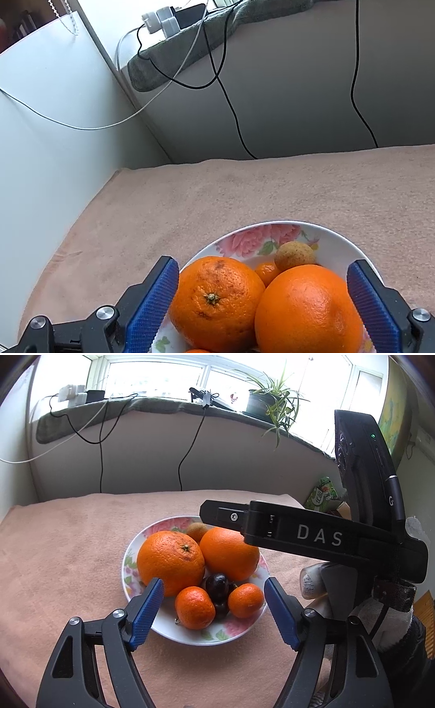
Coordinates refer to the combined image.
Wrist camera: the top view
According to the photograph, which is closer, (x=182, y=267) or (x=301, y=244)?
(x=301, y=244)

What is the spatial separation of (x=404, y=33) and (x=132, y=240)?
481 mm

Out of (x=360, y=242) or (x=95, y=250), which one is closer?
(x=360, y=242)

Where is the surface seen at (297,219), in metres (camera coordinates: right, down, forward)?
(0.078, 0.042, 0.237)

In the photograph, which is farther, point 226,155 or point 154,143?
point 154,143

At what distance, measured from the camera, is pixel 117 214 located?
1.395ft

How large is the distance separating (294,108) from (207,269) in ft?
1.078

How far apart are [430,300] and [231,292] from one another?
142 mm

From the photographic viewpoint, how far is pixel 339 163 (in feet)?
0.867

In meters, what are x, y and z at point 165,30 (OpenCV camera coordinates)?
(-0.114, -0.291, 0.450)

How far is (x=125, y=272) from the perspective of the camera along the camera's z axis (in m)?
0.304

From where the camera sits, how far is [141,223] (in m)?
0.366

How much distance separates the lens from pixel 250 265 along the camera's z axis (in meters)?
0.208

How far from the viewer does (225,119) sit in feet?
1.635

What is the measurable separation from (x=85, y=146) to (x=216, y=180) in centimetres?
33.9

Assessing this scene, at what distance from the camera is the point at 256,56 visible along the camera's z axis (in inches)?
14.81

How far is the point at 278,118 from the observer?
17.15 inches
